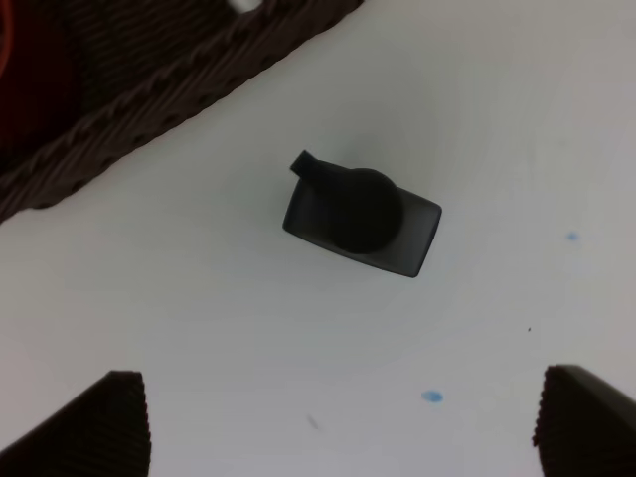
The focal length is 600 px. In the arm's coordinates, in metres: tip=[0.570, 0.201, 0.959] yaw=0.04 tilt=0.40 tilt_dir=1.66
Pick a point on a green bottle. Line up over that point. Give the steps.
Green bottle: at (360, 211)
Going straight down, the gripper lands at: (335, 294)
Offset right in the image ≈ 0.008 m
Offset up in the image ≈ 0.040 m
Image right, in the arm's axes = (cos(yaw), sin(yaw)) = (cos(0.04), sin(0.04)) = (0.999, 0.040)
Image up, in the arm's axes = (-sin(yaw), cos(yaw)) = (-0.040, 0.999)
Move = offset right × image right + offset up × image up = 0.008 × (0.999, 0.040) + 0.040 × (-0.040, 0.999) = (0.006, 0.040) m
Target = tip + move = (0.570, 0.201) + (0.006, 0.040) = (0.576, 0.241) m
Length of the move = √(0.006² + 0.040²) = 0.040 m
Lined up before moving (within 0.02 m)? 0.040 ≥ 0.02, so no
